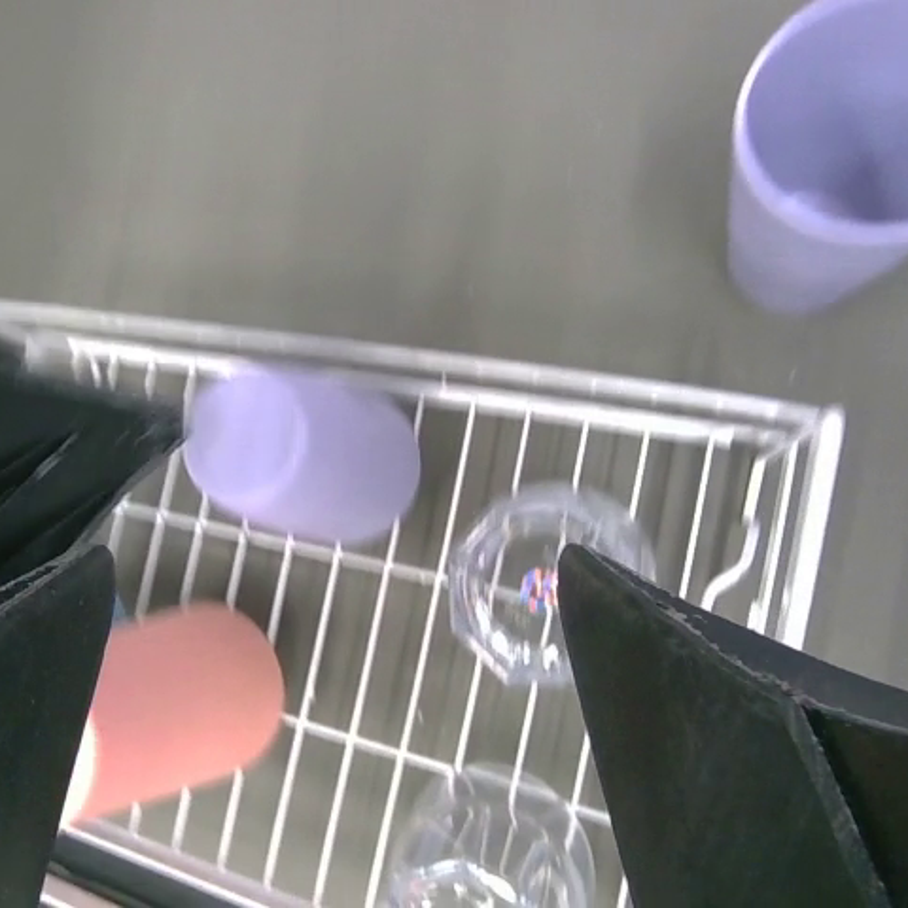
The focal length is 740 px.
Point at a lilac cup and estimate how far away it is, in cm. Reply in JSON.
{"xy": [309, 454], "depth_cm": 26.7}
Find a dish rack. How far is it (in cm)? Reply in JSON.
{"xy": [725, 473], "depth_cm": 35.1}
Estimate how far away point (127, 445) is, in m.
0.197
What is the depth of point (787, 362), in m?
0.349
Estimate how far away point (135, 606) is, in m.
0.450
